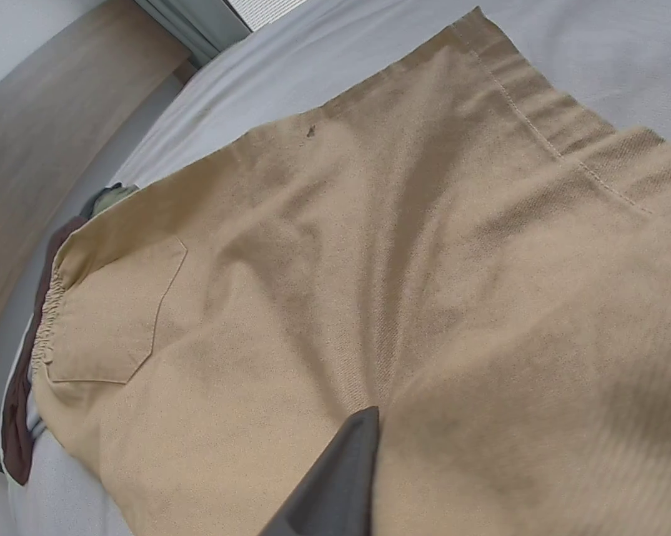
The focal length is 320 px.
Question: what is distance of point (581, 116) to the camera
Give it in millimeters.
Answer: 110 mm

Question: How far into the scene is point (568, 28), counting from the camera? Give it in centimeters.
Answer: 13 cm

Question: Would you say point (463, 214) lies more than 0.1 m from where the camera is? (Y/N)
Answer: Y

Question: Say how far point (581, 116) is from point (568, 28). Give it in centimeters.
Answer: 8 cm

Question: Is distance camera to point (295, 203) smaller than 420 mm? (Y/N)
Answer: Y

